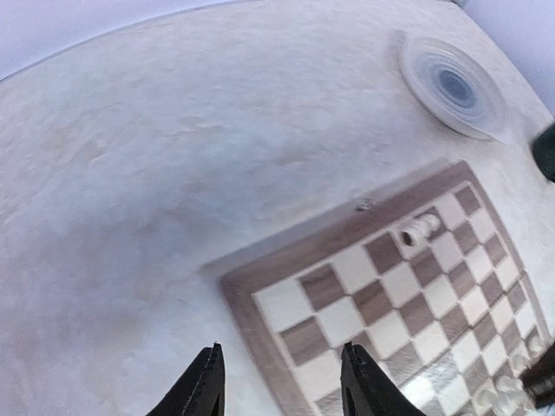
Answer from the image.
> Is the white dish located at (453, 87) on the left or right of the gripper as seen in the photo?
Right, as far as I can tell.
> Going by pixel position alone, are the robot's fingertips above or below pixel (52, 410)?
In the picture, the robot's fingertips are above pixel (52, 410).
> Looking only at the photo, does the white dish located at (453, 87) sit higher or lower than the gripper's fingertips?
The white dish located at (453, 87) is higher in the photo.
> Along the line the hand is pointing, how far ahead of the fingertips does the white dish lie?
Looks like 34.2 cm.
